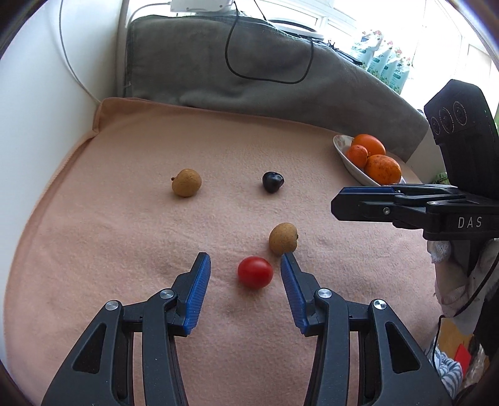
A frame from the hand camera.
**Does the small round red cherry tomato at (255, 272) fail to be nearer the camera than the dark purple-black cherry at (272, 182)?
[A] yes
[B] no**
[B]

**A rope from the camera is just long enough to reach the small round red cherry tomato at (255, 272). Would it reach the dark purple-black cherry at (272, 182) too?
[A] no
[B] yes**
[A]

